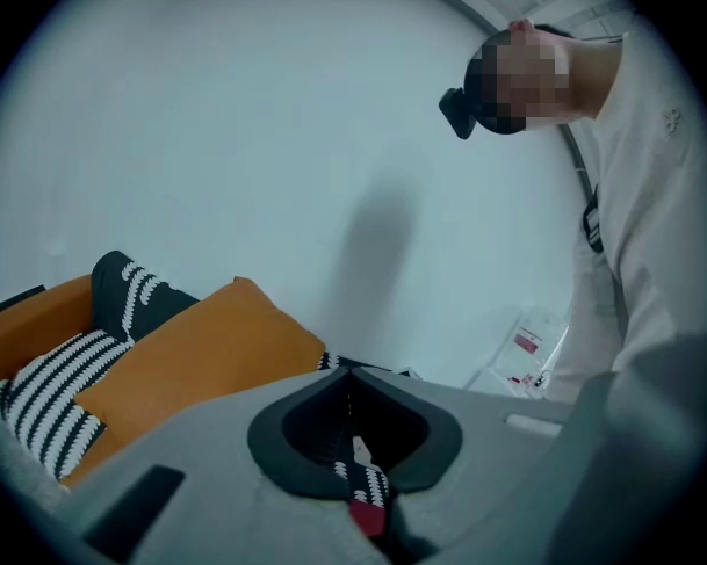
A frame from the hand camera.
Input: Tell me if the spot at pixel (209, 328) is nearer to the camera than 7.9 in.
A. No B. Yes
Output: A
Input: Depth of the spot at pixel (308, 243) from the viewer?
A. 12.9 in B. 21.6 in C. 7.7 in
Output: B
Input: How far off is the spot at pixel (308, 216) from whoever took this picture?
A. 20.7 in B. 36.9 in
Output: A
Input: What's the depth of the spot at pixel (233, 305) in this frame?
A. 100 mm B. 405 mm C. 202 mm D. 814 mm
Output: B
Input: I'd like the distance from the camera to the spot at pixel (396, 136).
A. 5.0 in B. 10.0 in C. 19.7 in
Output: C
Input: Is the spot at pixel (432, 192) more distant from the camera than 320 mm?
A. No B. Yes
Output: B
